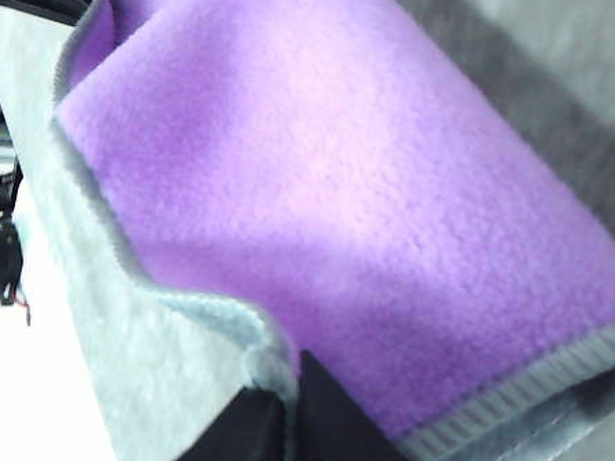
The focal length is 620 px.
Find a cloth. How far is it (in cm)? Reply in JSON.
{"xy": [286, 154], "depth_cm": 16.0}
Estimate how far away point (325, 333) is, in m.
0.135
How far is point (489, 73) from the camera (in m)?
0.147
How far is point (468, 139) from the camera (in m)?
0.136
